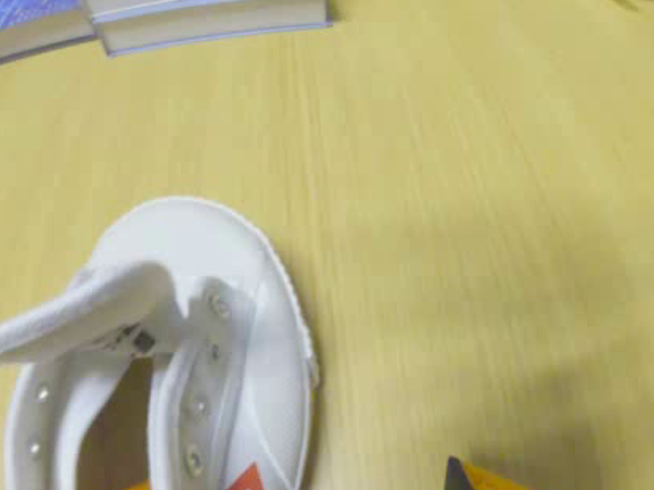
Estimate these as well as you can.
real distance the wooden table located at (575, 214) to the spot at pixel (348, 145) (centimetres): 12.5
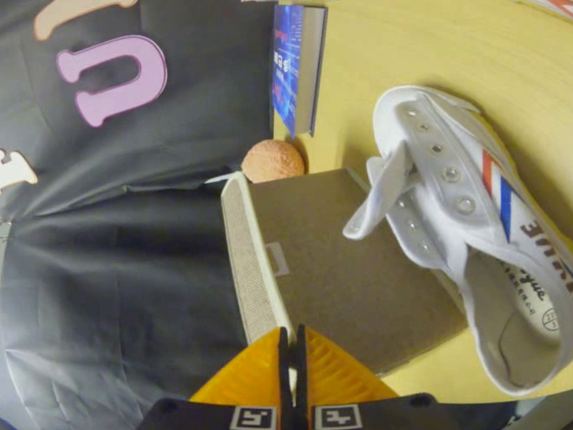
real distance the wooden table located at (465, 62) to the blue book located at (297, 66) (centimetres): 27.9
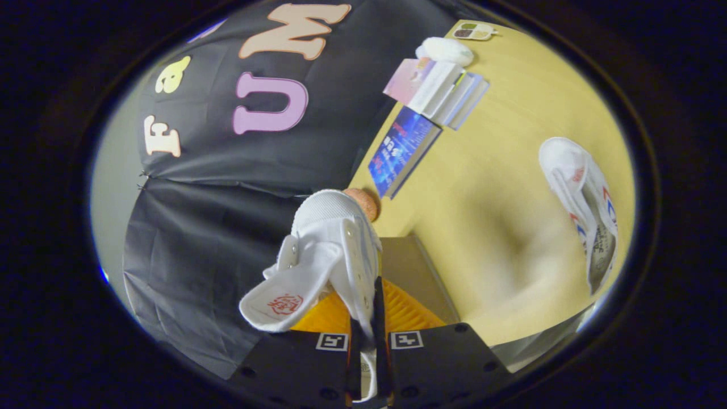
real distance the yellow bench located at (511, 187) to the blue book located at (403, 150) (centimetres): 28.8
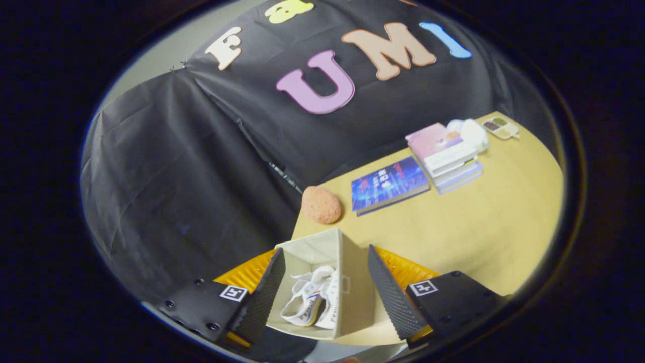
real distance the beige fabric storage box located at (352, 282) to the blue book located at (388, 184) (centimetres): 37.8
